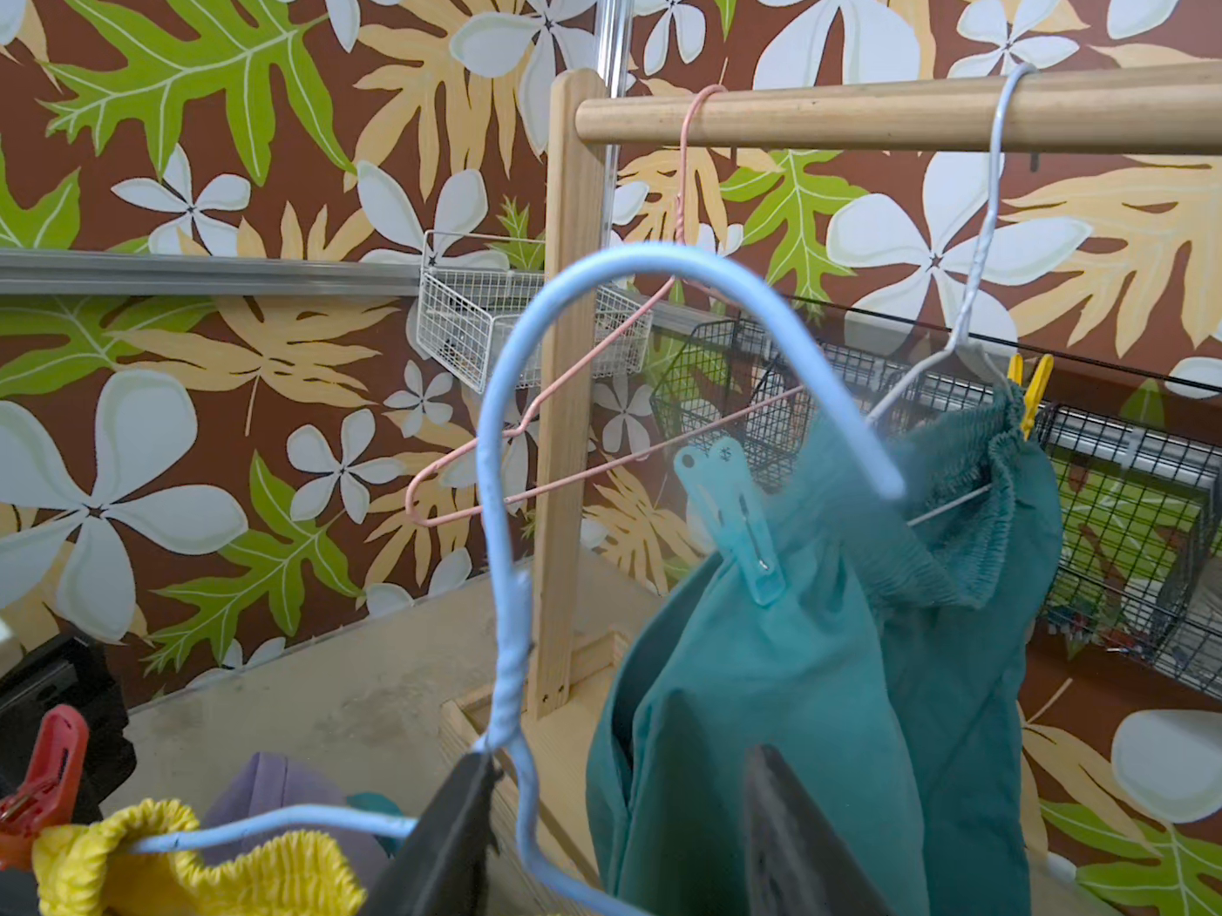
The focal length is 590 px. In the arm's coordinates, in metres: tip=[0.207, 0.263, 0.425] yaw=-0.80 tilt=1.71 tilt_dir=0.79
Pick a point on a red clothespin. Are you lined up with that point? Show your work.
Red clothespin: at (0, 831)
Spot straight below the gripper: (619, 781)
Offset right in the picture ≈ -0.167 m
Offset up in the picture ≈ 0.051 m (measured in the arm's xy plane; from this camera angle, the point appears below the landing spot)
Picture right, in the arm's axes = (cos(yaw), sin(yaw)) = (cos(-0.80), sin(-0.80)) = (0.697, -0.717)
Picture up, in the arm's axes = (-sin(yaw), cos(yaw)) = (0.717, 0.697)
Move = offset right × picture right + offset up × picture up = -0.167 × (0.697, -0.717) + 0.051 × (0.717, 0.697) = (-0.080, 0.155) m
New position = tip + move = (0.207, 0.263) + (-0.080, 0.155) = (0.127, 0.418) m
Length of the move = √((-0.080)² + 0.155²) = 0.174 m
Lined up (within 0.02 m)? 0.174 ≥ 0.02, so no
